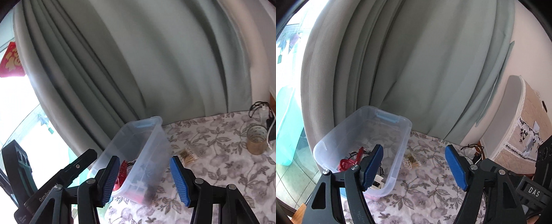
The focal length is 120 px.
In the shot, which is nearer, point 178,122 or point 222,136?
point 222,136

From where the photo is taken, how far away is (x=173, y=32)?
1.041 ft

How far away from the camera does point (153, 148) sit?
1.136 ft

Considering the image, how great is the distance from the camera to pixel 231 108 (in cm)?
38.9

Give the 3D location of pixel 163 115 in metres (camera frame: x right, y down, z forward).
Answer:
(0.131, 0.018, 0.600)

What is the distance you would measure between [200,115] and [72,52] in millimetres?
682

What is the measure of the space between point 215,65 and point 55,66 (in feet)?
1.882

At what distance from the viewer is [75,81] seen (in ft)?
1.470

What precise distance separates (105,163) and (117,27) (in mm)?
531

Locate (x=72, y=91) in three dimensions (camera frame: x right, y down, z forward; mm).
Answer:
(-249, -85, 401)

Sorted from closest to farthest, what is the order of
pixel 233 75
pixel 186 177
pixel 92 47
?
1. pixel 186 177
2. pixel 233 75
3. pixel 92 47

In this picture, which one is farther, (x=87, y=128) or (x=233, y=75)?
(x=87, y=128)

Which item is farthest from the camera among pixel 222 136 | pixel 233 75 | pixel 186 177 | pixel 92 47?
pixel 92 47

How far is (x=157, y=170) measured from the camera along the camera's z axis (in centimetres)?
35.5

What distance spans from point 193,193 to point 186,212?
285mm

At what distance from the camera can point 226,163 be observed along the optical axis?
26.3 centimetres

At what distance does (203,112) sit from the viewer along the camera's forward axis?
1.575ft

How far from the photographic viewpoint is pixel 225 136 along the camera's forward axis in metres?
0.347

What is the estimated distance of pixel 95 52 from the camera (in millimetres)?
500

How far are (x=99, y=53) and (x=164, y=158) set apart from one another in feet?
1.764

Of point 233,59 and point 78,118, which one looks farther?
point 78,118

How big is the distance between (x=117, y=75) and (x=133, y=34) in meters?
0.221

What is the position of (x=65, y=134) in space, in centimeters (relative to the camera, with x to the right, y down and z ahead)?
(-27.2, 7.4, 37.4)
